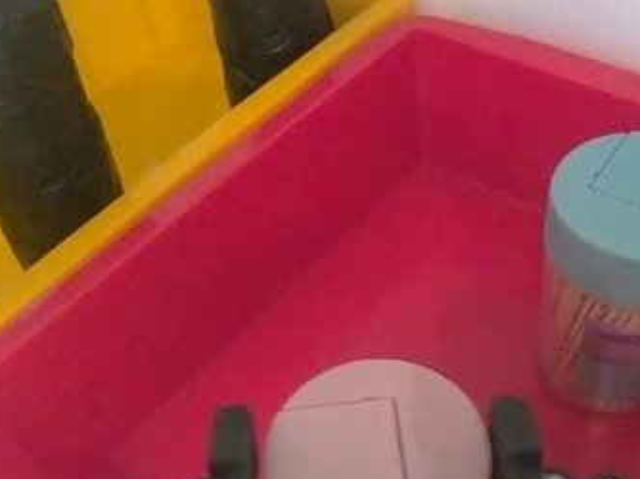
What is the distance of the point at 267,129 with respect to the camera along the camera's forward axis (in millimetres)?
273

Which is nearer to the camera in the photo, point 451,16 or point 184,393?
point 184,393

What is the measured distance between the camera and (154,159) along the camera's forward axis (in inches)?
15.16

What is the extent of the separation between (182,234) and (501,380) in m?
0.120

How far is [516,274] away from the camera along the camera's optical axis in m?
0.290

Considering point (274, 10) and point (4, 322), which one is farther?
point (274, 10)

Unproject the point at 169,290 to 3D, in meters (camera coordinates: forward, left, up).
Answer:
(0.255, 0.050, -0.017)

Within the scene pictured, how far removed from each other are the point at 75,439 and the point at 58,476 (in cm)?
1.4

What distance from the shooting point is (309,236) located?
0.301m

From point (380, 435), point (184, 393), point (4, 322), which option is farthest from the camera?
point (184, 393)

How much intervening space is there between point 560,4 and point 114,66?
0.796 feet

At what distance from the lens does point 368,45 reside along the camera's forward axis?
0.301 metres

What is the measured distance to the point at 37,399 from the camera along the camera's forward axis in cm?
22.8

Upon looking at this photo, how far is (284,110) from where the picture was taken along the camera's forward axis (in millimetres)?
279

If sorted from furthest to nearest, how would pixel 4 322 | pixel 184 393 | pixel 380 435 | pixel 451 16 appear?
1. pixel 451 16
2. pixel 184 393
3. pixel 4 322
4. pixel 380 435

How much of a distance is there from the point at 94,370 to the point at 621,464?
0.555ft

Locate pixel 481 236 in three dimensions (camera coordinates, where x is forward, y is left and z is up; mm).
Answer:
(306, -66, 1)

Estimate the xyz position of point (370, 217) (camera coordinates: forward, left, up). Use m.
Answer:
(0.323, -0.022, 0.009)

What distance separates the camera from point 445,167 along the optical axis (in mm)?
329

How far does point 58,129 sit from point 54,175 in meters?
0.018

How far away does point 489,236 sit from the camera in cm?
30.5

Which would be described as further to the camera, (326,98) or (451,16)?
(451,16)

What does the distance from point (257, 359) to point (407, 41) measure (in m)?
0.137
